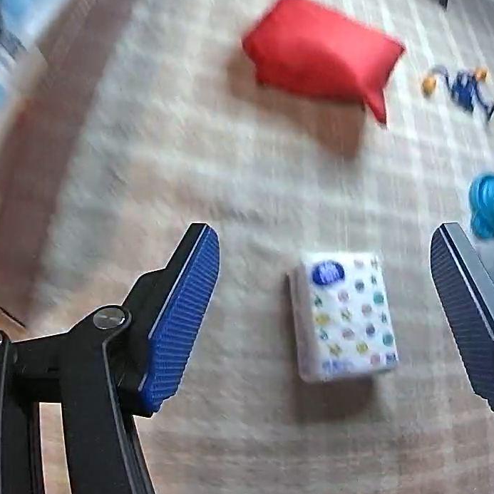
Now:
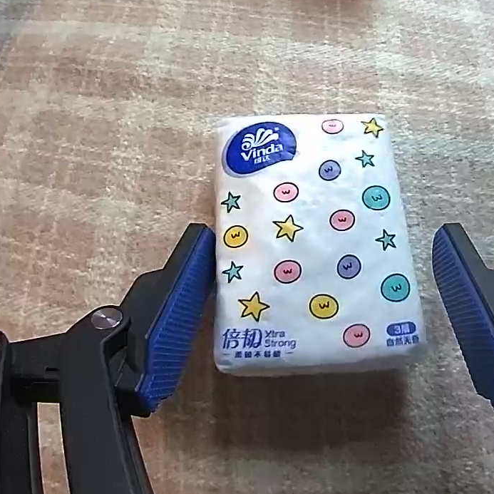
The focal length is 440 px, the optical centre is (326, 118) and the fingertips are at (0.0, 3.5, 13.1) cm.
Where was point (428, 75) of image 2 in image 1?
[391, 216]
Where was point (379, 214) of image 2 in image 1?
[381, 307]
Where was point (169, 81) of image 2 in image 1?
[253, 213]
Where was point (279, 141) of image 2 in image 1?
[336, 270]
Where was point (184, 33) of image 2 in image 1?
[256, 177]
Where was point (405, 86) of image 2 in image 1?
[379, 224]
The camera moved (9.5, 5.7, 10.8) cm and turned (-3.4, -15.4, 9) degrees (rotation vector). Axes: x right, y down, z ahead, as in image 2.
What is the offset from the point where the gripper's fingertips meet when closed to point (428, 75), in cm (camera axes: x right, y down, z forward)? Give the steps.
Same point in image 1: (391, 216)
Lens distortion: small
With the camera's turn undone = (391, 216) rotated by (3.4, 15.4, -9) degrees = (532, 174)
Disparity in x = 532 - 428 = 104 px
Pixels from centre = 532 - 326 = 206 px
Depth = (focal length * move right - pixels from centre * move ahead) / disparity = (440 * 9.5 - 206 * 10.8) / 104 = (4180 - 2224.8) / 104 = 1955.2 / 104 = 18.8 cm
Right of the camera ≈ 4.5 cm
Down from the camera ≈ -1.9 cm
Offset = (right, down, depth) - fingertips = (4.5, -1.9, 18.8) - (0.0, 3.5, 13.1) = (4.5, -5.4, 5.7) cm
Would closing now pinch that exact spot? no
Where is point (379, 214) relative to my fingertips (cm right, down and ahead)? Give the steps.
Same point in image 1: (381, 307)
Lens distortion: too large to triangulate
Estimated depth ≈ 11.4 cm
Right of the camera = (x - centre x) * depth / focal length = (379 - 326) * 11.4 / 440 = 1.4 cm
Down from the camera = (y - centre y) * depth / focal length = (214 - 118) * 11.4 / 440 = 2.5 cm
Offset = (right, down, depth) - fingertips = (1.4, 2.5, 11.4) - (0.0, 3.5, 13.1) = (1.4, -1.0, -1.7) cm
Would closing now pinch that exact spot? maybe
